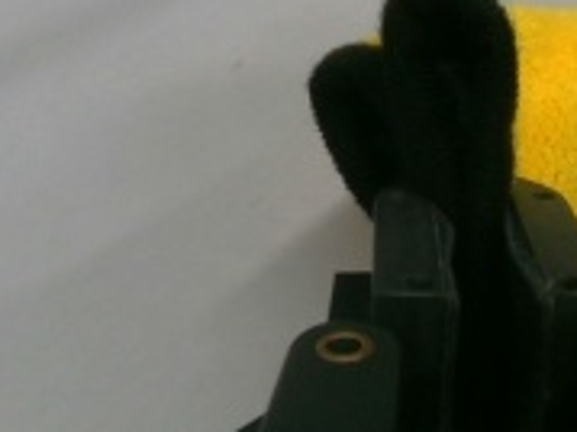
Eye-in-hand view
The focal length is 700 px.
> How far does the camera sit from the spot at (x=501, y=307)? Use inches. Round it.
3 in, roughly.
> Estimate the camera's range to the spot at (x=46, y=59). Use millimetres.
168 mm.
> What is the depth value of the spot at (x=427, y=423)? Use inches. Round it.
That's 3 in.
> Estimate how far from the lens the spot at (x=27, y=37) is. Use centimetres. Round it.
Around 17 cm.
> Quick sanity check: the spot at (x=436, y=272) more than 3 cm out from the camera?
Yes.
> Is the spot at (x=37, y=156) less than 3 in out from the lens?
No.
